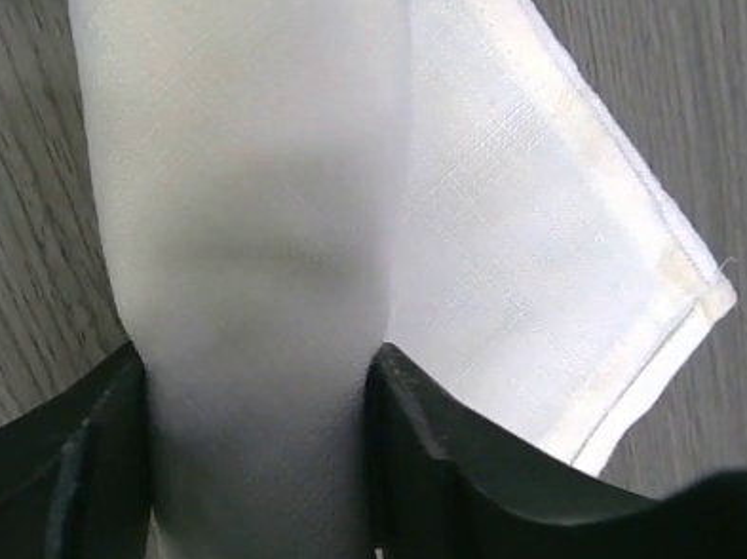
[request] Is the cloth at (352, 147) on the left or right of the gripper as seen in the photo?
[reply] right
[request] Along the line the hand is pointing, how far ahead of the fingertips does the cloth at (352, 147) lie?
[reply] approx. 0.012 m
